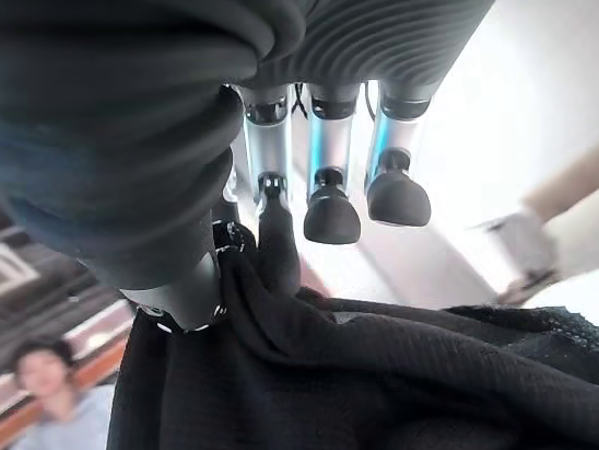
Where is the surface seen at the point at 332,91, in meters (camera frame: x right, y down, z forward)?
(0.012, -0.047, 0.126)

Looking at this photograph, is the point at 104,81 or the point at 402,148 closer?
the point at 104,81

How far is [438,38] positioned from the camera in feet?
0.30

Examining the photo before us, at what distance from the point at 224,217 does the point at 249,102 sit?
0.141ft

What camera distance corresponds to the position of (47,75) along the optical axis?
4.5 cm

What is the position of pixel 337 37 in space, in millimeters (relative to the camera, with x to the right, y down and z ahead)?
(9, -46, 90)

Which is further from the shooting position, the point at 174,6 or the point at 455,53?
the point at 455,53

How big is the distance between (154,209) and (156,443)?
0.06m

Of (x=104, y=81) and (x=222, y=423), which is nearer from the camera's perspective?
(x=104, y=81)

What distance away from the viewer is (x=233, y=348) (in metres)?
0.09

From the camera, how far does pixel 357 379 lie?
0.08 meters

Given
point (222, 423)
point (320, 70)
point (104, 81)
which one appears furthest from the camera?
point (320, 70)

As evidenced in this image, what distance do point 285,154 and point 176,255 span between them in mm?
94

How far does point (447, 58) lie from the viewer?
0.331ft

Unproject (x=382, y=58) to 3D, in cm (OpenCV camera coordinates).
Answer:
(2.2, -4.5, 9.8)

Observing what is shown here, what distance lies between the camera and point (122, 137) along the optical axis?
2.10 inches

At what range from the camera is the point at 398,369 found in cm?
7.9

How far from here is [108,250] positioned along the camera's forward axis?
6.7cm

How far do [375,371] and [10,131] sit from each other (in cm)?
8.3

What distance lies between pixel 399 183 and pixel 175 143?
0.336 feet

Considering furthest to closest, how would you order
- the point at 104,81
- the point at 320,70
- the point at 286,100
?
1. the point at 286,100
2. the point at 320,70
3. the point at 104,81

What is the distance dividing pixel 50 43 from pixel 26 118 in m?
0.01

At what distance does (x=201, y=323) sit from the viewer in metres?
0.09
